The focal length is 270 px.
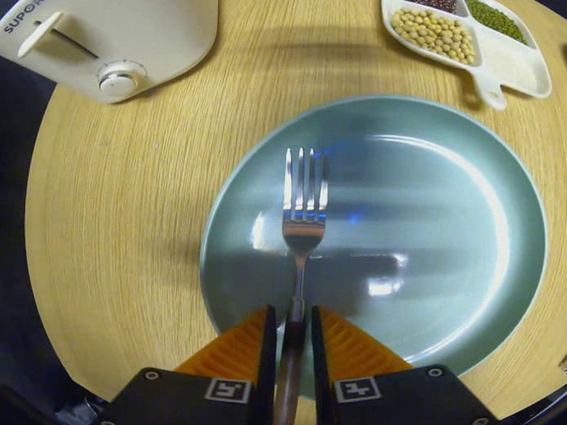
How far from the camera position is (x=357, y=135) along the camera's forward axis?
14.2 cm

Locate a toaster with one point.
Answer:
(115, 11)

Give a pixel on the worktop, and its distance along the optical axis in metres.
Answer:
(125,224), 0.184 metres

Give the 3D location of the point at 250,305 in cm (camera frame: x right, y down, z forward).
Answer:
(-2.0, 6.4, 15.1)

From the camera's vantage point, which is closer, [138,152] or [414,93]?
[414,93]

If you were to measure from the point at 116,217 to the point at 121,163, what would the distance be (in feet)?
0.164

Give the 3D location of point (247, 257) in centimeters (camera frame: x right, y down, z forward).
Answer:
(-2.1, 3.0, 15.2)

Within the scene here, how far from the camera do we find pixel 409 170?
14.1 centimetres

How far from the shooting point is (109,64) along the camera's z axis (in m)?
0.117

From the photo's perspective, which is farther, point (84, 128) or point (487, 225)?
point (84, 128)

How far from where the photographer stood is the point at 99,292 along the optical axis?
0.192m

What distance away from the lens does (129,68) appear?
12.9 cm

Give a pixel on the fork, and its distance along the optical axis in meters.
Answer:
(300,241), 0.149 meters

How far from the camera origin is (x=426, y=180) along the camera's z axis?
139 mm

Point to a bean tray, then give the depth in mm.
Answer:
[467,33], 123 mm

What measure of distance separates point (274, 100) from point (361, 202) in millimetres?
96

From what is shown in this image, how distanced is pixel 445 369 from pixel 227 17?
0.991 feet

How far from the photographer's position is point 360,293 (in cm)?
14.9

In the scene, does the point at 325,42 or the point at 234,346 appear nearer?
the point at 234,346

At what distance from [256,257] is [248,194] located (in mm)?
42

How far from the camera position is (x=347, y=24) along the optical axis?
156mm

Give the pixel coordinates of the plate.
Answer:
(458, 224)
